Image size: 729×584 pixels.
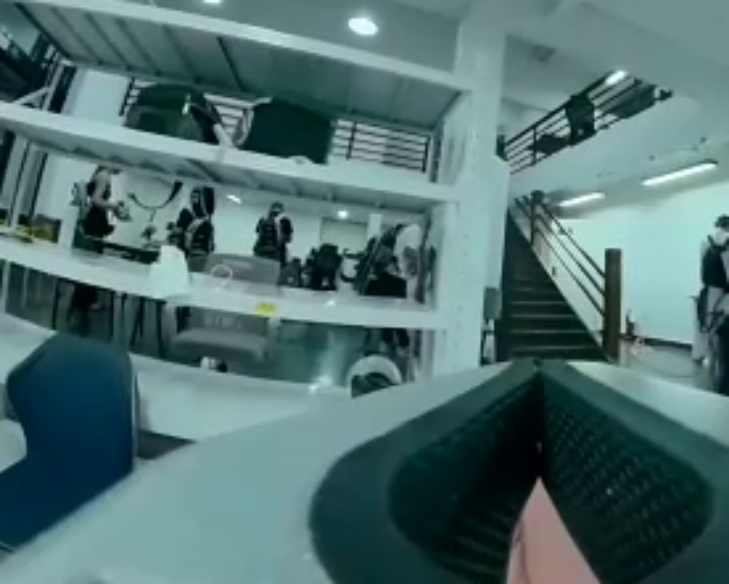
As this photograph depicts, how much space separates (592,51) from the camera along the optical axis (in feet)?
5.58

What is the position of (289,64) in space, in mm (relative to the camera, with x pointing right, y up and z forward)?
(-310, 756, 1309)

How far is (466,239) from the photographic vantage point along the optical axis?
4.921 ft

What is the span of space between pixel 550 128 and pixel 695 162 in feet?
8.19

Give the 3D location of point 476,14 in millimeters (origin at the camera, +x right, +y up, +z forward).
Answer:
(471, 1376, 1633)

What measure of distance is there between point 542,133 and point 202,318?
17.155ft

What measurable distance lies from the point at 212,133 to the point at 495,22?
1.41m

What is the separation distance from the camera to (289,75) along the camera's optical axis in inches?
55.15

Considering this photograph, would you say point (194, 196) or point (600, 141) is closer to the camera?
point (194, 196)

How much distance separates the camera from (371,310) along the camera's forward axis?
125.3cm

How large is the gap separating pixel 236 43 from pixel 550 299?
3.88 meters

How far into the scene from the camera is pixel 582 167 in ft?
13.29

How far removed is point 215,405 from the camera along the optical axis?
142.6 centimetres

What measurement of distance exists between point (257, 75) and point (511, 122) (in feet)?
20.93

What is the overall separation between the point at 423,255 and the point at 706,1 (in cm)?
207.8

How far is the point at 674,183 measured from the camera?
3.37 meters

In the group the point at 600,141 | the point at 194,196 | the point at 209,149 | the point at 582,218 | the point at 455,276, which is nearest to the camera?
the point at 209,149

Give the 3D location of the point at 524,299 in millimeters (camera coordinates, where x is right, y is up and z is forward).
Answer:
(1663, -143, 4133)

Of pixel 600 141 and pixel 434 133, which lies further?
pixel 600 141

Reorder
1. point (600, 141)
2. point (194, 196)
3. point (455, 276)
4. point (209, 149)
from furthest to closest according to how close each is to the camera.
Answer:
point (600, 141) > point (194, 196) > point (455, 276) > point (209, 149)

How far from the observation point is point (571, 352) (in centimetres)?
355.9

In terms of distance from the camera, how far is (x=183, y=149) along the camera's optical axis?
1.18 metres

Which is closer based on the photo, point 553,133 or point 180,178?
point 180,178
